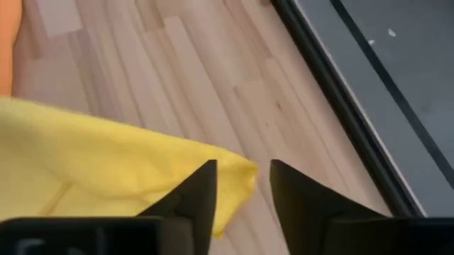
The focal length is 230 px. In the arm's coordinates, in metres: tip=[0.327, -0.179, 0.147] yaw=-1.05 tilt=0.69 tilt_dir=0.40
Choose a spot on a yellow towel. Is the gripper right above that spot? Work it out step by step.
Yellow towel: at (89, 166)
Going straight down, the gripper lands at: (220, 189)
Gap right in the image ≈ -0.143 m
Gap up in the image ≈ 0.022 m
Image right, in the arm's axes = (cos(yaw), sin(yaw)) = (cos(-1.05), sin(-1.05)) = (0.498, -0.867)
Image up, in the arm's axes = (-sin(yaw), cos(yaw)) = (0.867, 0.498)
Move = gap right × image right + gap up × image up = -0.143 × (0.498, -0.867) + 0.022 × (0.867, 0.498) = (-0.052, 0.135) m
New position = tip + move = (0.327, -0.179) + (-0.052, 0.135) = (0.275, -0.044) m
Length of the move = √((-0.052)² + 0.135²) = 0.145 m
Lined up (within 0.02 m)? 0.145 ≥ 0.02, so no
